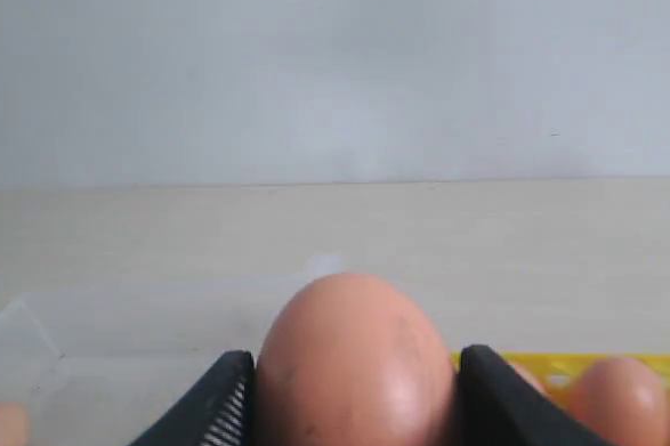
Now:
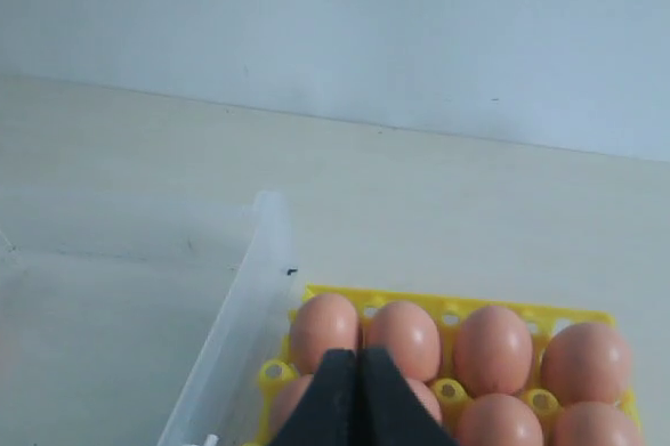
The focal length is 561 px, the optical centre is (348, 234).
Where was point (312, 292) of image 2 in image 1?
hidden
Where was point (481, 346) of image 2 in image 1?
[604, 408]
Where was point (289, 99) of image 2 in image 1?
[333, 169]
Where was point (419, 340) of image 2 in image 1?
hidden
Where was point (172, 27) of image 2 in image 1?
[211, 114]
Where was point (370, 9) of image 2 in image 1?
[406, 62]
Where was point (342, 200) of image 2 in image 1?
[402, 262]
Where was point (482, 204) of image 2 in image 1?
[560, 248]
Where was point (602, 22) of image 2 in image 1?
[663, 33]
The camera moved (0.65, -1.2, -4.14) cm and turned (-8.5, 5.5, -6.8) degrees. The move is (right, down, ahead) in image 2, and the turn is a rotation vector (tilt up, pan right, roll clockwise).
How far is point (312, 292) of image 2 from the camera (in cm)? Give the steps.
In image 1: hidden, so can't triangulate
Depth ≈ 38.6 cm
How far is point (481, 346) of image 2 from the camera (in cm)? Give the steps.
In image 1: (604, 408)
Lens distortion: small
Without the rotation = (604, 408) rotated by (8.5, -5.5, 6.8) degrees = (518, 339)
Shift in x = 518 − 481 = 37 px
Pixels from centre = 518 − 348 = 170 px
Depth = (focal length × move right − pixels from centre × move ahead) ÷ shift = (561 × 0.65 − 170 × (-4.14)) ÷ 37 = (364.65 − (-703.8)) ÷ 37 = 1068.45 ÷ 37 = 28.9 cm
